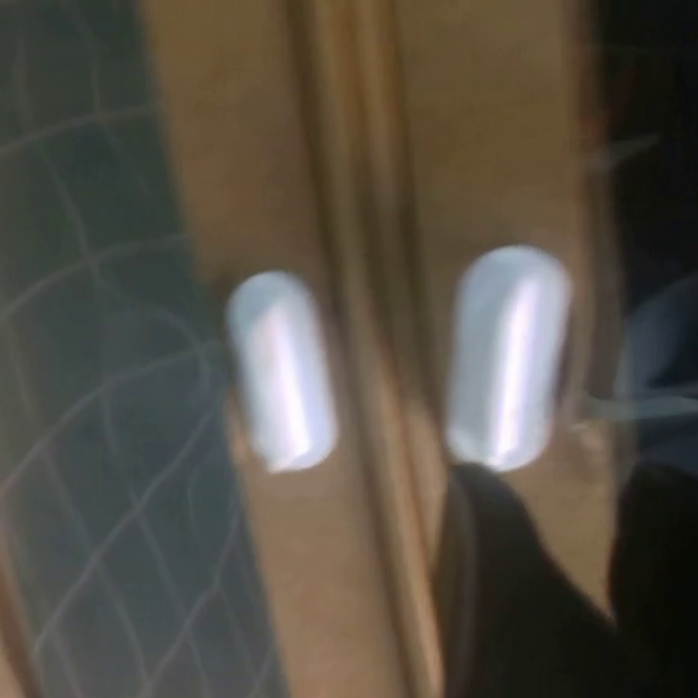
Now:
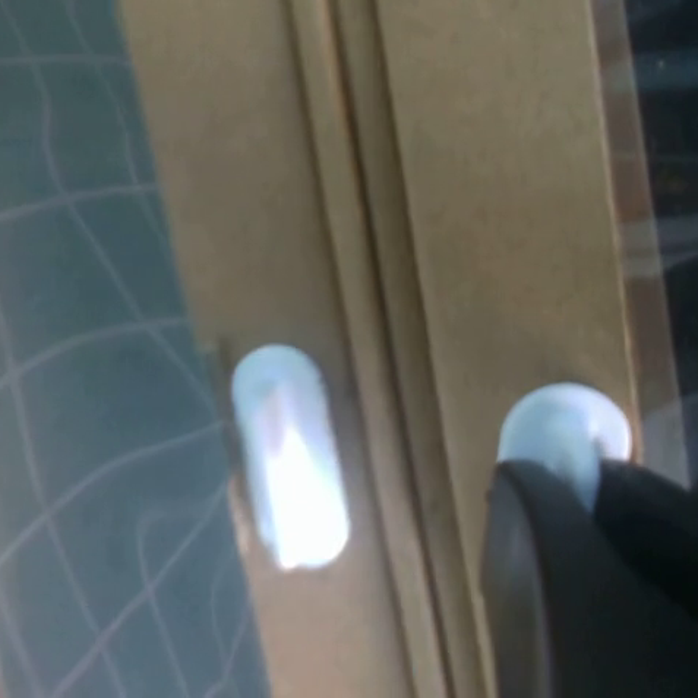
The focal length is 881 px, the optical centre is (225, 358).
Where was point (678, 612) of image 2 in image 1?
on the gripper
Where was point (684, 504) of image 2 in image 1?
on the gripper
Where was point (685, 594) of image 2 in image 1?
on the gripper
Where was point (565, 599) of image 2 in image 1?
on the gripper
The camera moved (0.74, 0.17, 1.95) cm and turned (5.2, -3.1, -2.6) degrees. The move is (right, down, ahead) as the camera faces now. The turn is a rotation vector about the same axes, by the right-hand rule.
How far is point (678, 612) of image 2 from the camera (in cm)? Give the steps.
In image 1: it moves with the camera, so can't triangulate
Estimated depth ≈ 7.2 cm
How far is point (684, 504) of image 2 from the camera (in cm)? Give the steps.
In image 1: it moves with the camera, so can't triangulate
Estimated depth ≈ 9.8 cm
